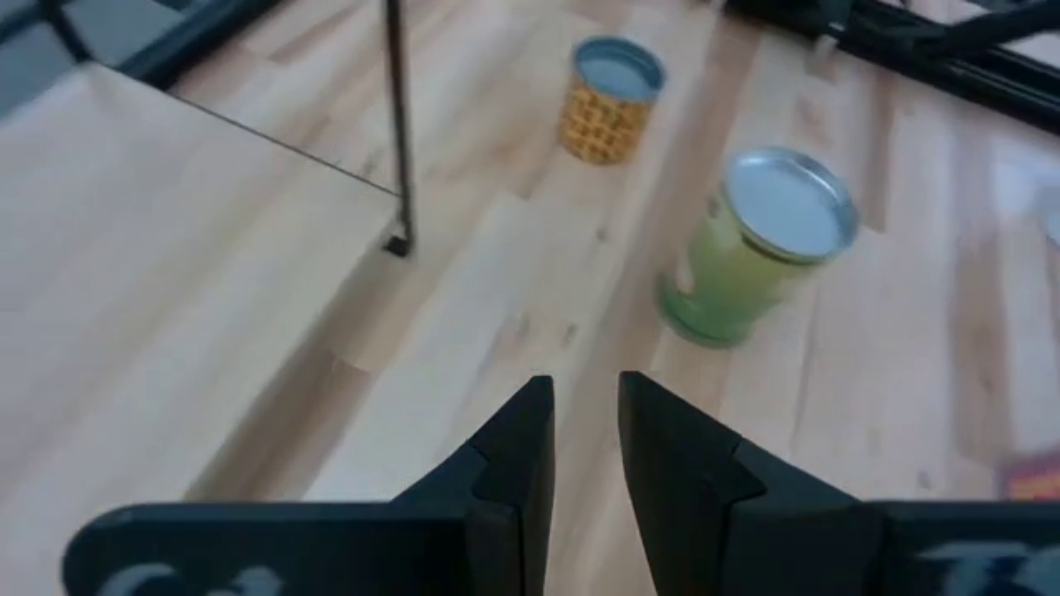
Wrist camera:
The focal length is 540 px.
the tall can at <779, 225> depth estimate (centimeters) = 25
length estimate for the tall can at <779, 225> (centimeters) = 11
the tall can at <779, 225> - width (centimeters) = 6
